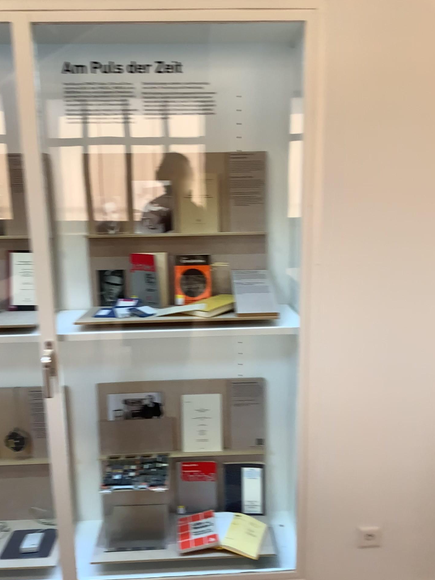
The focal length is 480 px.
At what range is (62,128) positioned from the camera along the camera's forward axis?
1.85m

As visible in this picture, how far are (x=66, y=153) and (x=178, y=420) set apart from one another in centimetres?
119

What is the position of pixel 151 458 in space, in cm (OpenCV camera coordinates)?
(-28, 72, 207)

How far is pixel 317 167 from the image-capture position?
1554mm

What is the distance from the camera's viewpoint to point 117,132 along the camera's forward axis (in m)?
1.87

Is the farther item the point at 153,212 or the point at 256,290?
the point at 256,290

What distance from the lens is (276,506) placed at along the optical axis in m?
2.12

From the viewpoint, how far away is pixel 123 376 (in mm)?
2070

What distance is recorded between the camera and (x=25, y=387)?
202 centimetres

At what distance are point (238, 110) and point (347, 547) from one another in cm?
174

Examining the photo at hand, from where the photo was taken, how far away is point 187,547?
190cm

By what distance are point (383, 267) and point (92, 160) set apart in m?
1.16

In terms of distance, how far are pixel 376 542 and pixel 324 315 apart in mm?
938

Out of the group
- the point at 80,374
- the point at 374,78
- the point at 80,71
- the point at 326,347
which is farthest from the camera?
the point at 80,374

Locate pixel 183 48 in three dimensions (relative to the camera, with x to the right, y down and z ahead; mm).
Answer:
(-127, -895, 1782)

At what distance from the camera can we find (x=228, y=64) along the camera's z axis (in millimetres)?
1834

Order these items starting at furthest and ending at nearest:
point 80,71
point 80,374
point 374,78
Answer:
point 80,374 → point 80,71 → point 374,78

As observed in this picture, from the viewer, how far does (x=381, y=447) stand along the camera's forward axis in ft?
5.85

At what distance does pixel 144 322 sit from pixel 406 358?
36.9 inches

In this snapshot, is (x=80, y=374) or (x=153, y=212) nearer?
(x=153, y=212)

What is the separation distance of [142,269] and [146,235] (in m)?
0.14

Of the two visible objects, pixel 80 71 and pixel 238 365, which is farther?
pixel 238 365

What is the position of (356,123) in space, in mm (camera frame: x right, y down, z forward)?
(445, -532, 1543)
